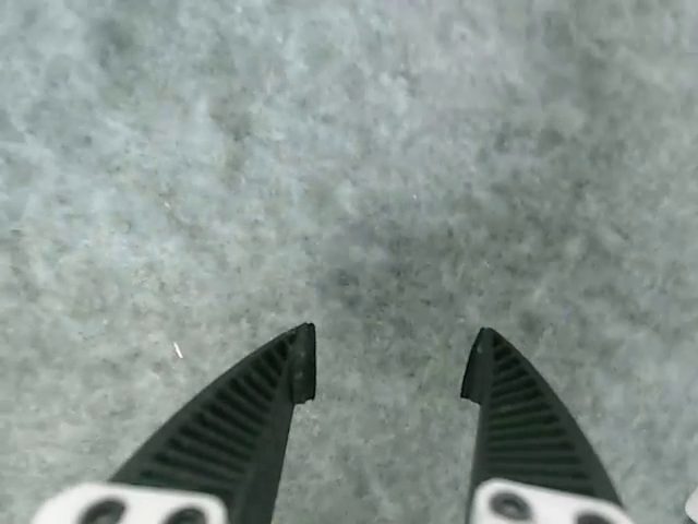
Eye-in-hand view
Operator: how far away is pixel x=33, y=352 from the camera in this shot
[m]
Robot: roughly 0.137 metres
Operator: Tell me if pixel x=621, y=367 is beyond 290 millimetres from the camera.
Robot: no
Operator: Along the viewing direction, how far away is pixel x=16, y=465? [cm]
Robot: roughly 14.0 centimetres
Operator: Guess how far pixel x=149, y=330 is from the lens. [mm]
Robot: roughly 139 millimetres
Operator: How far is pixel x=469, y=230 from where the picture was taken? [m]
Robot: roughly 0.142 metres
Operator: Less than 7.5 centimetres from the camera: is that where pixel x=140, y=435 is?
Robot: no
